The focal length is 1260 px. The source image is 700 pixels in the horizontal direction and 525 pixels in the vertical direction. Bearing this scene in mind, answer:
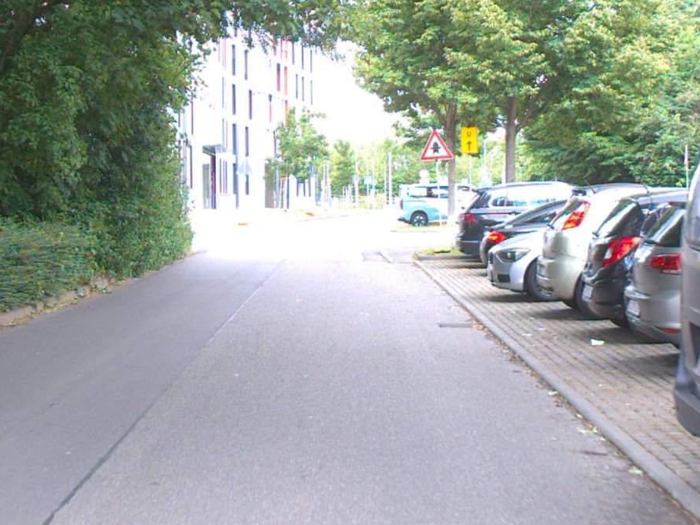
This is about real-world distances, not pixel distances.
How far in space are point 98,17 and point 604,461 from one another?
453 inches

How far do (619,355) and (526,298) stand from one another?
6432 millimetres

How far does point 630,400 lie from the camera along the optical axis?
30.5 feet

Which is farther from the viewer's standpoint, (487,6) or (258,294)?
(487,6)

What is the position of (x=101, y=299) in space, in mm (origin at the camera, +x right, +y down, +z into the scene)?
(-3564, 503, 18110)

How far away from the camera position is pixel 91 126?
1865 cm

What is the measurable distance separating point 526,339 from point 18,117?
26.0ft

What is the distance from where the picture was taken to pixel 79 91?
16230 mm

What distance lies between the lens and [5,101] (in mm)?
15829

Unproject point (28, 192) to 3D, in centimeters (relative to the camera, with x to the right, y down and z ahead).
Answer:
(-489, -101, 1917)

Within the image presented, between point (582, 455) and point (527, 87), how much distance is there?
72.4ft

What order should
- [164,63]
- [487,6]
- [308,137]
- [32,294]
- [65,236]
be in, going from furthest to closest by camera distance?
[308,137] → [487,6] → [164,63] → [65,236] → [32,294]

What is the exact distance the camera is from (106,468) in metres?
7.19

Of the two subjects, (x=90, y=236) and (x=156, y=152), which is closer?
(x=90, y=236)

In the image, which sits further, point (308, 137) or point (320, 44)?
point (308, 137)

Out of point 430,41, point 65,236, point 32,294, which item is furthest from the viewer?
point 430,41

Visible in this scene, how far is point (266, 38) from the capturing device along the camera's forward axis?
21.6 meters

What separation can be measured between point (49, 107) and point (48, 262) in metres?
2.18

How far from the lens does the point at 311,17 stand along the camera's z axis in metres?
19.1

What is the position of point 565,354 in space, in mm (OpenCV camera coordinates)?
(2031, 827, 11984)

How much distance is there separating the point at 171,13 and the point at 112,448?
34.5 ft

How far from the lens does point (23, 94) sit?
16.0 meters

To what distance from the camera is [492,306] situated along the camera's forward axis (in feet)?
56.4
